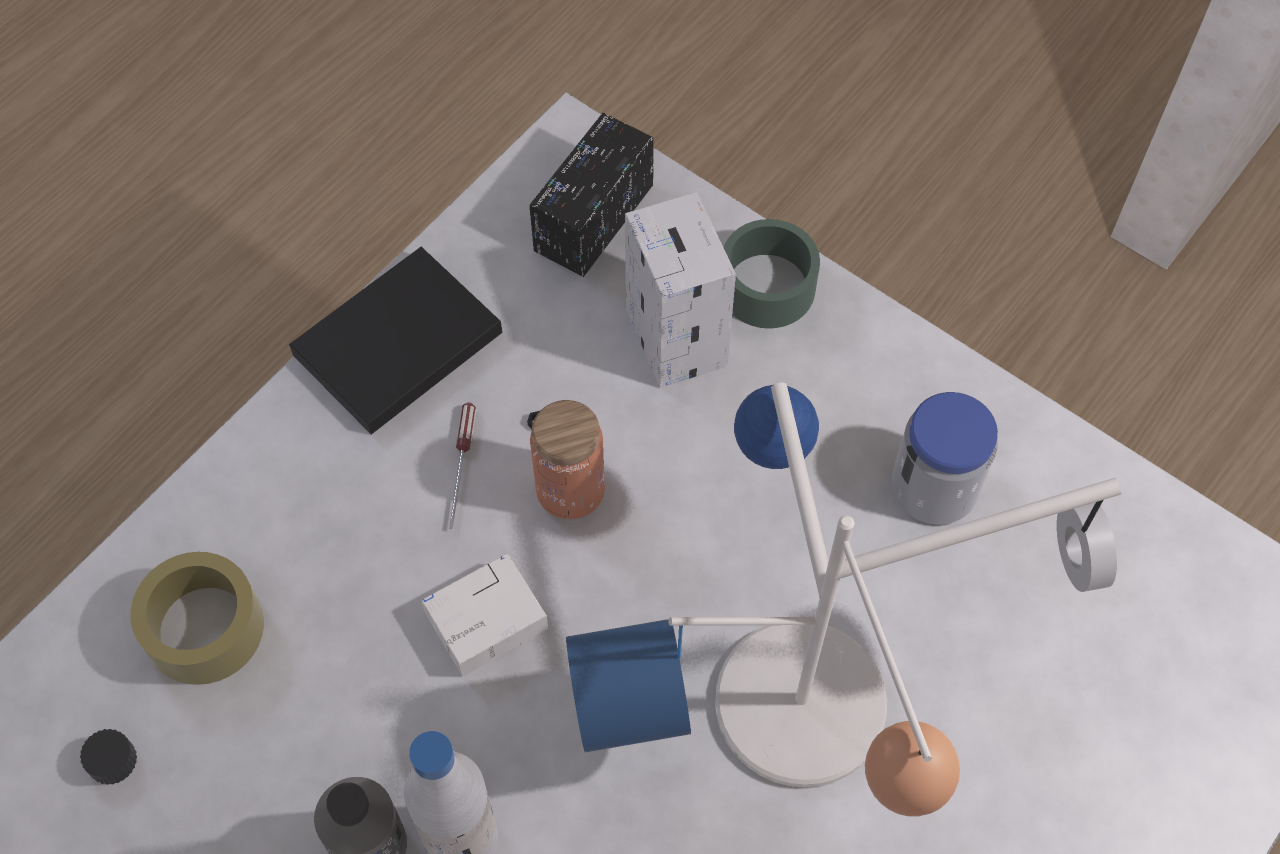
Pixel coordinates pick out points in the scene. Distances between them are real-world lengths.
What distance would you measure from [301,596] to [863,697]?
1.618ft

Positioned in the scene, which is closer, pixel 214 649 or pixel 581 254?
pixel 214 649

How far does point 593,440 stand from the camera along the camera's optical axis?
142.2 centimetres

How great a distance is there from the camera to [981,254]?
260.3 cm

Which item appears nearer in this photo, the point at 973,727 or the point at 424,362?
the point at 973,727

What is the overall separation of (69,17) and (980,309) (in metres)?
1.571

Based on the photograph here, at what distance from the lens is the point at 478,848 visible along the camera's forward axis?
132.2 cm

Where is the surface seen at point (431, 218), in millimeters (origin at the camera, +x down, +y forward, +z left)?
(-324, 2634, 324)

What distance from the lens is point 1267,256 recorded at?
2.601 meters

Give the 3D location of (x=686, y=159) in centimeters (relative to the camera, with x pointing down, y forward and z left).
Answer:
(-42.4, 268.8, -7.4)

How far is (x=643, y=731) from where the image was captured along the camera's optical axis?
1.290 m

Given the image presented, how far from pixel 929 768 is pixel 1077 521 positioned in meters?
0.290

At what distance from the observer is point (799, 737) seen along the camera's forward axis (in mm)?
1409

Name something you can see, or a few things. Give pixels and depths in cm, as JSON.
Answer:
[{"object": "bottle", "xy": [359, 819], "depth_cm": 127.2}]

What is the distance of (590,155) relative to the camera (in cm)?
161.3

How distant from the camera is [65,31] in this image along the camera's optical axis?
110.72 inches

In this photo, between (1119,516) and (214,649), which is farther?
(1119,516)

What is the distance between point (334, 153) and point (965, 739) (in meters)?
1.635
